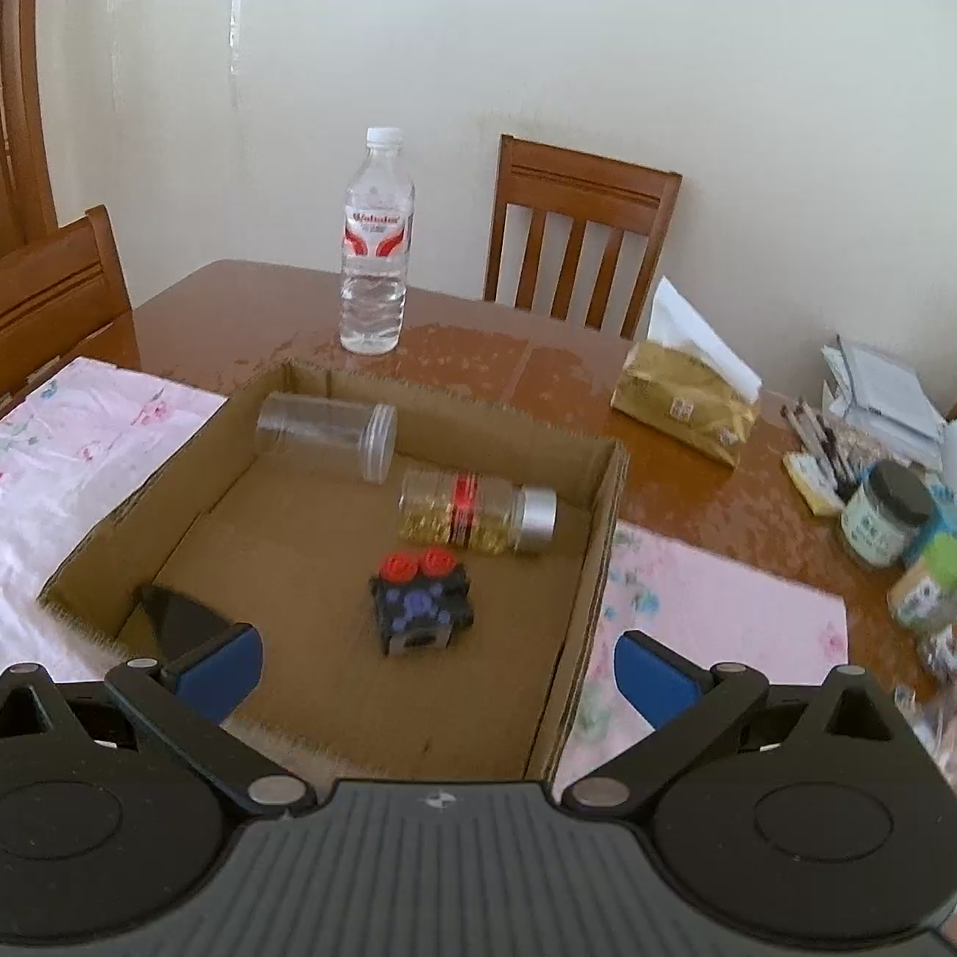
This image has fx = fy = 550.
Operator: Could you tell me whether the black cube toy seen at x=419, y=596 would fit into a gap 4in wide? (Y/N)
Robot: Y.
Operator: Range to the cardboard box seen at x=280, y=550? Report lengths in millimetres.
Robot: 332mm.
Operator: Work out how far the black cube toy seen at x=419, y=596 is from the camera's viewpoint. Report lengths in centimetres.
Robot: 27.8cm.
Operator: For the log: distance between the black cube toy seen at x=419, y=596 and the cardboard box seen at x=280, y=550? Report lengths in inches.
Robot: 4.2in.
